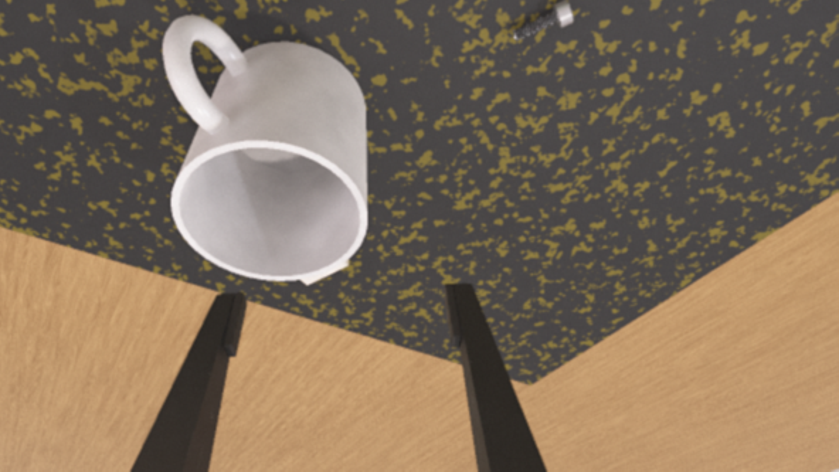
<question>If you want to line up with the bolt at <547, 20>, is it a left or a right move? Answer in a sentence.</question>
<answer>In this image, the bolt at <547, 20> sits on the gripper's right.</answer>
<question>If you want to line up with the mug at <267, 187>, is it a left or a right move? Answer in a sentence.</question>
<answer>In this image, the mug at <267, 187> sits on the gripper's left.</answer>
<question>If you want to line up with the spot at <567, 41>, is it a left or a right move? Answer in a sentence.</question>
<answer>In this image, the spot at <567, 41> sits on the gripper's right.</answer>
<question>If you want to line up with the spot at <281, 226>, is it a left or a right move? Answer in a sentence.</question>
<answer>In this image, the spot at <281, 226> sits on the gripper's left.</answer>
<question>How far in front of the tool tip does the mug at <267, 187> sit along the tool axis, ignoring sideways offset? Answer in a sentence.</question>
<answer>The forward distance from the fingertips along the approach axis to the mug at <267, 187> is 0.147m.</answer>
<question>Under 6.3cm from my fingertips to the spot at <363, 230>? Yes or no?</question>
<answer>No.</answer>
